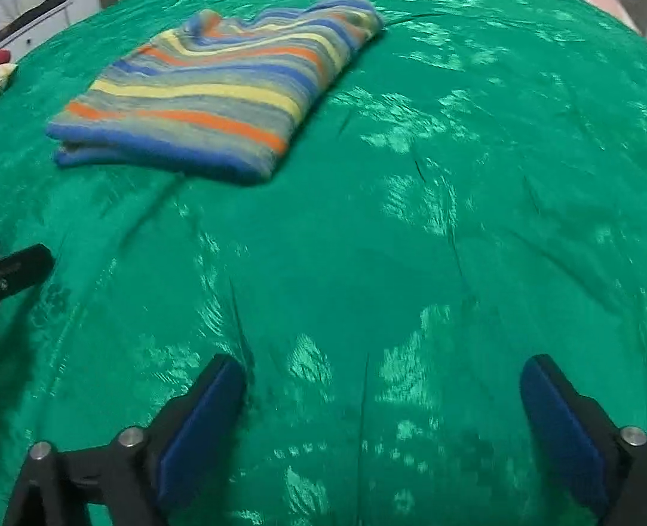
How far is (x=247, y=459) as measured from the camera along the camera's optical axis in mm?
106

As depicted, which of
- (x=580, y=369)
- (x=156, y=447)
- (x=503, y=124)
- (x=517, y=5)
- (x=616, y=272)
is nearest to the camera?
(x=156, y=447)

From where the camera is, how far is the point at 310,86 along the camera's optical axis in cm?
22.4

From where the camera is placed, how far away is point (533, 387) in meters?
0.097

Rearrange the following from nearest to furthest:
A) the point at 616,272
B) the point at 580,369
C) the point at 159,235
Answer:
the point at 580,369, the point at 616,272, the point at 159,235

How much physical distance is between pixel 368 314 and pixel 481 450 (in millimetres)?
64

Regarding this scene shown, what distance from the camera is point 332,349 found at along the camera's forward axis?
0.420ft

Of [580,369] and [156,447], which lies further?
[580,369]

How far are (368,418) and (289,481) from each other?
0.033 m

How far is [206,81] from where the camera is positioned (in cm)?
23.8

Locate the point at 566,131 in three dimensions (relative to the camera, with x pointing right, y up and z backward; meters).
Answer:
(0.162, 0.090, -0.199)

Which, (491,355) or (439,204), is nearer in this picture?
(491,355)

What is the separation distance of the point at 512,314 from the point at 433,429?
0.055 meters

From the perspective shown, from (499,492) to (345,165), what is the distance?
0.163m

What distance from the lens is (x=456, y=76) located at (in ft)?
0.810

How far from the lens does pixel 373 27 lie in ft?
0.931

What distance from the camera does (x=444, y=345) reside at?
0.406ft

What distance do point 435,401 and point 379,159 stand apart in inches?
5.00

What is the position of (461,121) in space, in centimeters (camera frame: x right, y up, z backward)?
(8.4, 8.9, -20.6)

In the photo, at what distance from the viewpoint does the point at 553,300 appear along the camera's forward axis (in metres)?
0.127

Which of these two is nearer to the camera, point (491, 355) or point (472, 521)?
point (472, 521)

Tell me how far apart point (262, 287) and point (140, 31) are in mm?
507

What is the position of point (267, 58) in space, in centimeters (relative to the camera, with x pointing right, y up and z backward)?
(-4.6, 15.1, -24.4)
